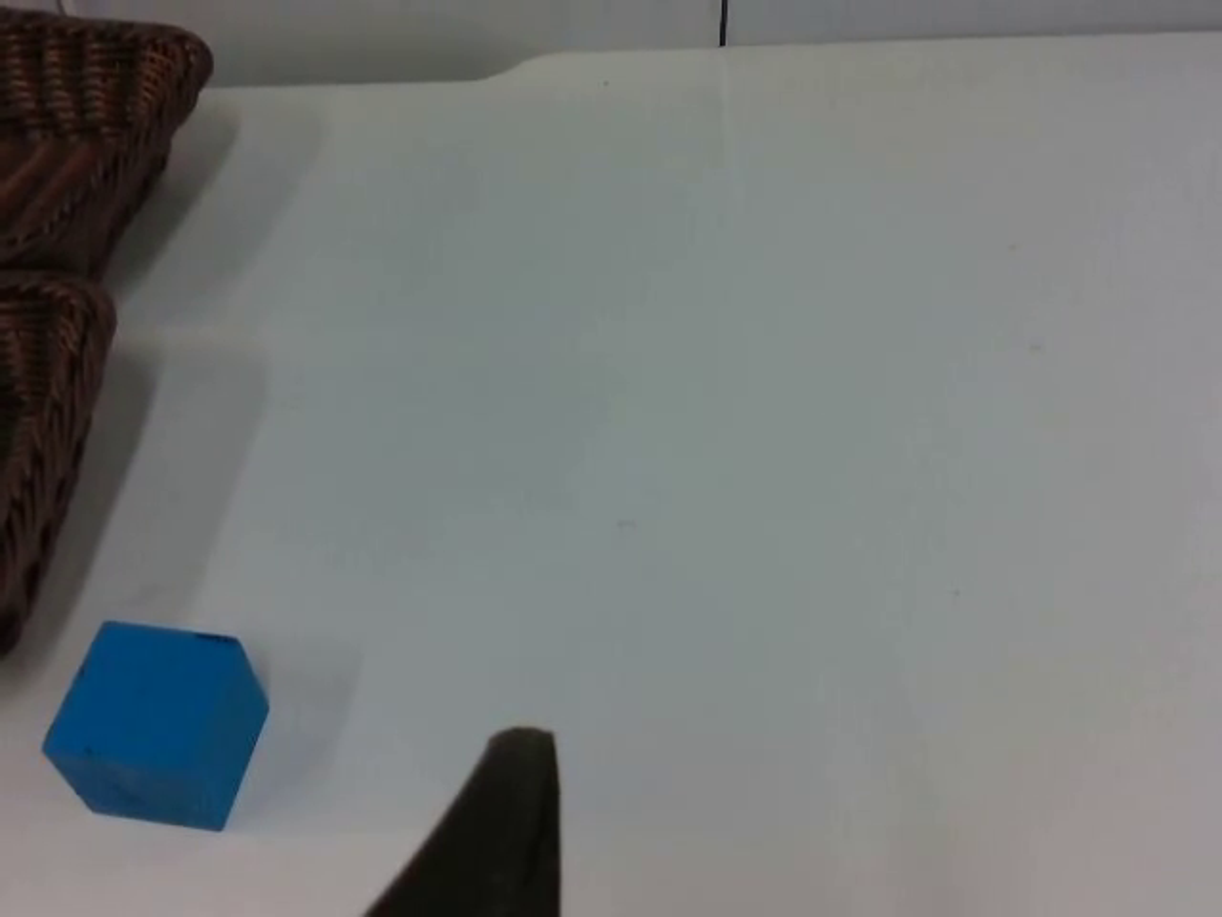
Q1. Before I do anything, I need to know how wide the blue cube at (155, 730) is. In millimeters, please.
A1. 67

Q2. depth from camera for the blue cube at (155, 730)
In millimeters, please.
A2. 380

